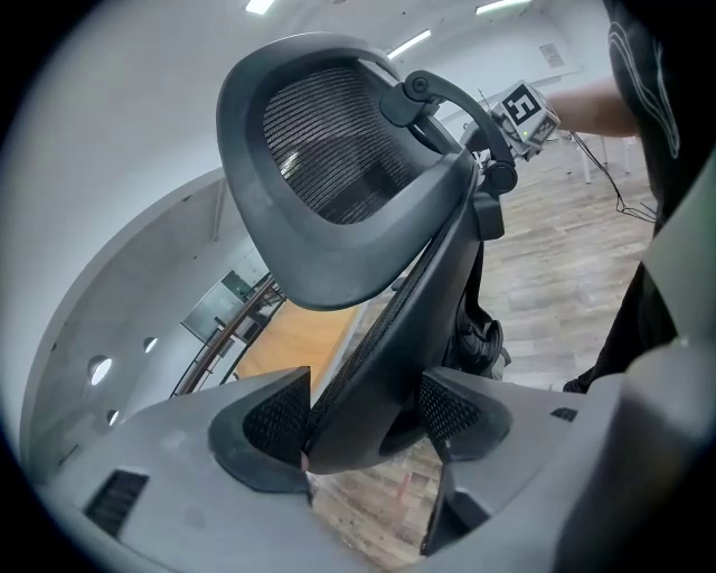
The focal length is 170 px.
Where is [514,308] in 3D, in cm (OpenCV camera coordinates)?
(112.5, 16.1, 99.1)

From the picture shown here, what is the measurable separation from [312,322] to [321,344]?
0.206m

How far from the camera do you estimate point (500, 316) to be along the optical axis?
102.9cm

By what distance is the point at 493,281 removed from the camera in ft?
4.113

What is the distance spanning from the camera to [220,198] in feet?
11.149

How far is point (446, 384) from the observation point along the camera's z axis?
78mm

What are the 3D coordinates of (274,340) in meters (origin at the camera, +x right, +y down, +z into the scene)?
(-0.550, 0.346, 0.981)

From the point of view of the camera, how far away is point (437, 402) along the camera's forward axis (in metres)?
0.082

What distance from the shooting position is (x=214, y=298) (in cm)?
496.5

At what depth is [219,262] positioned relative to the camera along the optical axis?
186.03 inches

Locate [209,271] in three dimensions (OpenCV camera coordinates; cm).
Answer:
(-501.0, -50.3, 449.7)

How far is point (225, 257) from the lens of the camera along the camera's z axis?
15.876ft

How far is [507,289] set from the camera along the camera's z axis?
1.121m
